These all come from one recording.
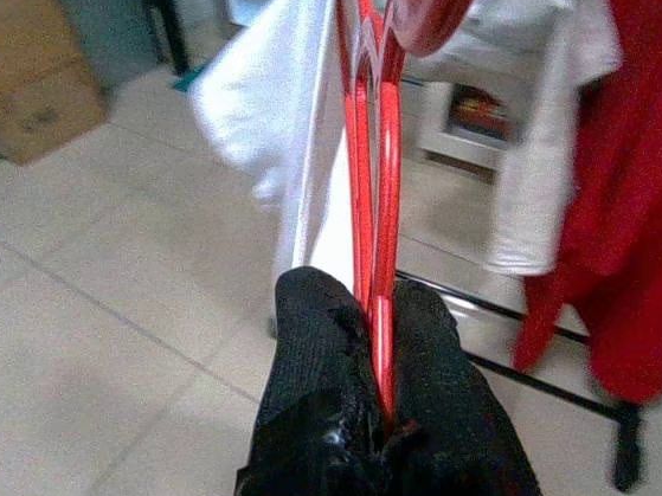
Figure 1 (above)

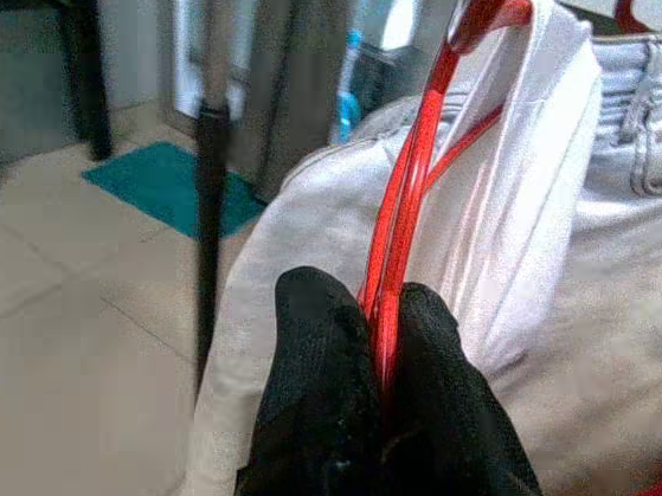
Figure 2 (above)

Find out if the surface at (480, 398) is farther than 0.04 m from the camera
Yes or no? Yes.
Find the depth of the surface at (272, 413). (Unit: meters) 0.063 m.
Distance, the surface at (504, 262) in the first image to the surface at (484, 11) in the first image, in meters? 0.270 m.
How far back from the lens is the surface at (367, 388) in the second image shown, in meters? 0.063 m.
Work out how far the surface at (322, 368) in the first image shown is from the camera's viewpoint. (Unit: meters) 0.064 m.
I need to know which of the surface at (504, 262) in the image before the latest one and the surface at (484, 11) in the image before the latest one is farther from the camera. The surface at (504, 262) in the image before the latest one.
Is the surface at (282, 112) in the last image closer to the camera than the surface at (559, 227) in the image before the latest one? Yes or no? No.
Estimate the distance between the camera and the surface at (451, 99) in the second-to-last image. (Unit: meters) 1.209 m.
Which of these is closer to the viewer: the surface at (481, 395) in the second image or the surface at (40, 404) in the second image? The surface at (481, 395) in the second image.
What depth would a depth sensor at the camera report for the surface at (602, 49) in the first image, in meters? 0.499 m.
